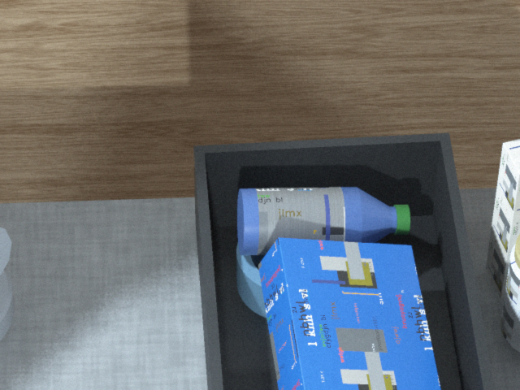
[request] In this picture, how far from the camera is the bottle at pixel x=314, y=217, in metres?
[reply] 2.15 m
[request] In this picture, how far from the camera is the spot at x=224, y=379, in metres?
[reply] 2.16 m
[request] In this picture, how far from the camera is the spot at x=440, y=159, in metres?
[reply] 2.22 m
[request] In this picture, how far from the camera is the spot at x=391, y=177, in metres?
[reply] 2.25 m
[request] In this picture, how far from the camera is the spot at x=430, y=362, in metres?
[reply] 2.09 m
[request] In this picture, how far from the camera is the spot at x=25, y=343, in metres?
[reply] 2.19 m
[request] Checking: how far is the spot at x=268, y=248 from my camera right now, in metres?
[reply] 2.16 m
[request] Tell me the distance from the viewpoint to the spot at x=470, y=184. (Unit: metres)
[reply] 2.82 m
